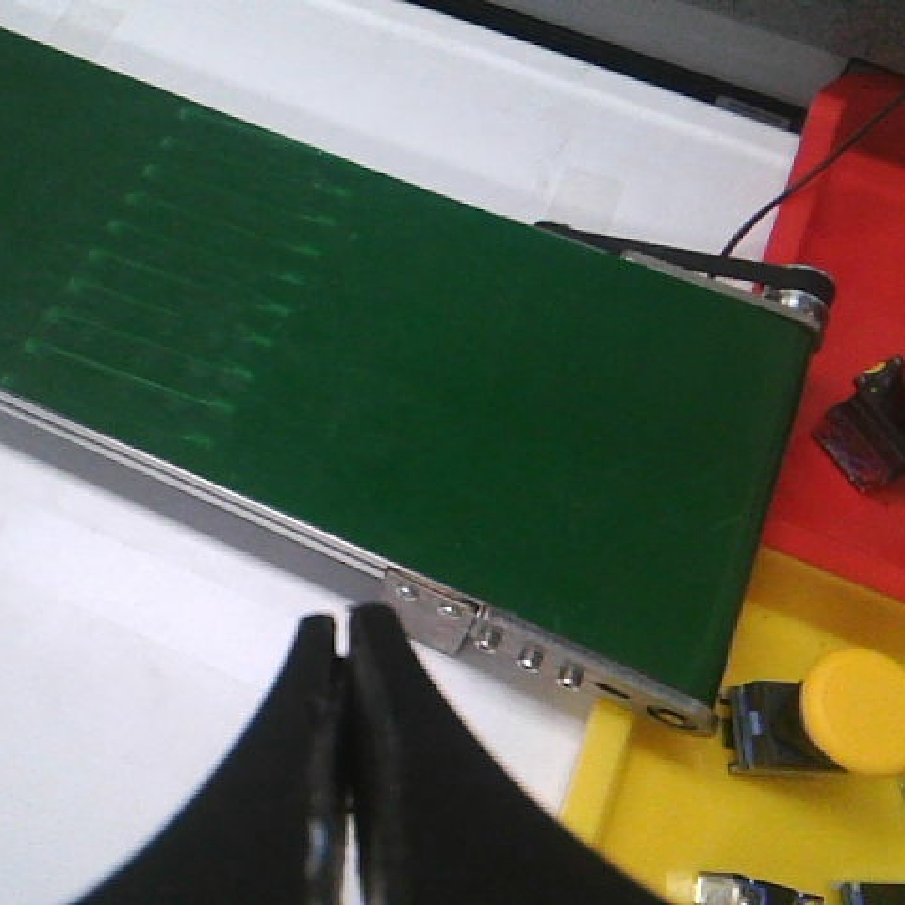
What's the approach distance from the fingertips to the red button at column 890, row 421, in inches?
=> Estimated 9.2 inches.
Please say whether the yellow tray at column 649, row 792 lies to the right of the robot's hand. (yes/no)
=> yes
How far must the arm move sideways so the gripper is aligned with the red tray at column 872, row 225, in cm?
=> Probably 25.5 centimeters to the right.
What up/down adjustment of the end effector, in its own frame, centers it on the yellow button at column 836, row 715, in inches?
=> The TCP, moving up or down in gripper coordinates to center on the yellow button at column 836, row 715, needs to go 4.2 inches down.
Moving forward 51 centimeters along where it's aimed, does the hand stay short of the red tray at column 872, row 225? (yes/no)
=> no
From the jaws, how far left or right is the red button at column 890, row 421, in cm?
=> 20.9 centimeters to the right to line up with the red button at column 890, row 421.
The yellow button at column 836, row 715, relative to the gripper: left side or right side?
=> Right!
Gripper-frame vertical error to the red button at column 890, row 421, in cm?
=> The up/down offset of the red button at column 890, row 421 from the tool axis, in the gripper frame, is 5.0 centimeters down.
